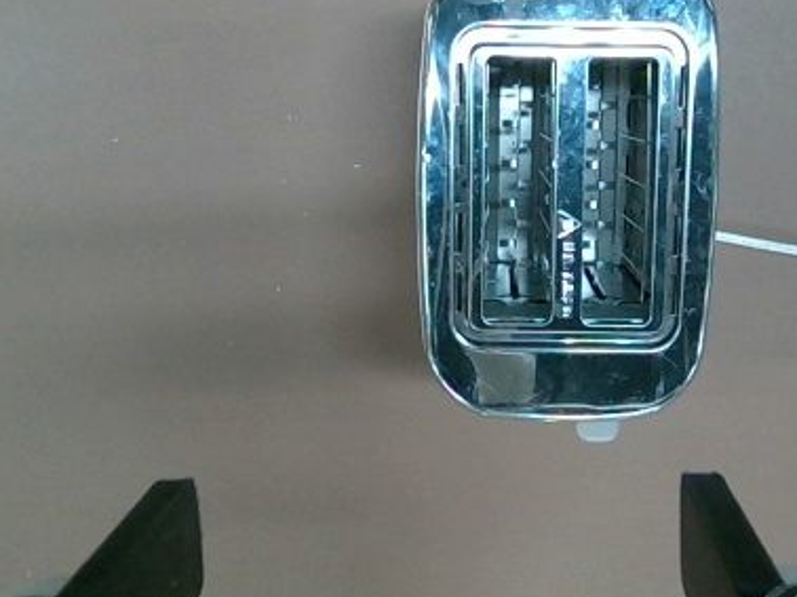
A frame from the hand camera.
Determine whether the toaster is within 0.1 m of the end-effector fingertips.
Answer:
No.
